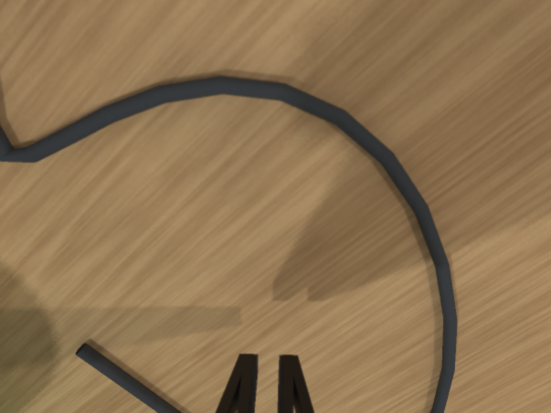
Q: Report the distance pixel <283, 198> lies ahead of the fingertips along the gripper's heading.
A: 20 mm
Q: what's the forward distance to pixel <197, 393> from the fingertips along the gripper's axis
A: 17 mm
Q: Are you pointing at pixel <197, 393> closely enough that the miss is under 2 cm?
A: No
